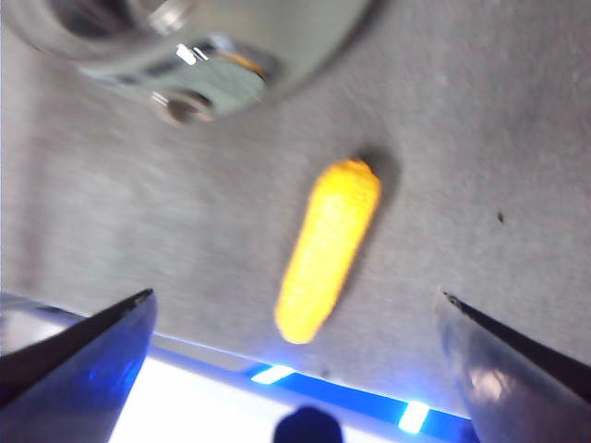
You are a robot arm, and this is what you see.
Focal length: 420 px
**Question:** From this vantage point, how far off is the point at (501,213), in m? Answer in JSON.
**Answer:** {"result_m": 0.253}

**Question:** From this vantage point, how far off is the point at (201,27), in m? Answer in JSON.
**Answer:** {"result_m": 0.206}

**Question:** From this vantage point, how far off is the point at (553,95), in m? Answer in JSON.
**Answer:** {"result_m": 0.239}

